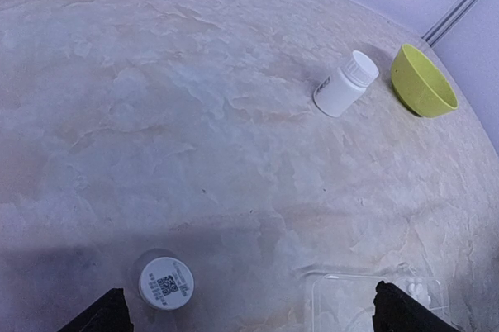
Input: What's the camera's distance to the small white bottle located at (x=352, y=78)? Use a full sentence.
Output: The estimated depth of the small white bottle located at (x=352, y=78) from the camera is 220 millimetres.
Input: How far forward along the gripper's axis does the round white bottle cap located at (x=167, y=280) sit relative to the gripper's fingertips? Use a full sentence.
Output: Ignoring sideways offset, the round white bottle cap located at (x=167, y=280) is ahead of the fingertips along the tool axis by 25 millimetres.
Input: how about the small white bottle located at (x=352, y=78), up or down from the gripper's centerline in the gripper cam? Use a full sentence.
Output: Going by the hand-eye camera, the hand must shift toward the small white bottle located at (x=352, y=78) up.
